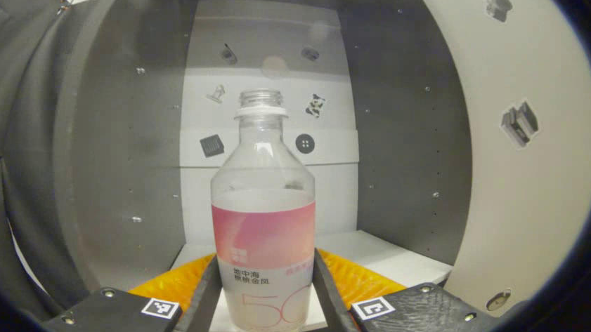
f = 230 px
**Is the camera more than 3 inches away from the spot at pixel column 260, row 249? Format: JSON**
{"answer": true}

**Could you tell me how far apart the spot at pixel column 168, row 73 and the spot at pixel column 400, row 113 really are in inches? Round it. Format: JSON**
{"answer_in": 15}

**For this image, determine the depth of the spot at pixel column 91, row 138. Report lengths in inches. Round it. Format: JSON**
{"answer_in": 4}

**Verify: the spot at pixel column 233, row 61 has smaller depth from the camera than the spot at pixel column 400, row 113. Format: JSON**
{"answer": false}

**What's the range from the camera to the spot at pixel column 203, row 191 in inches? Round it. Format: JSON**
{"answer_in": 16}

**Depth to the spot at pixel column 168, row 73, please. Report lengths in inches. Round it. Format: JSON**
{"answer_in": 11}

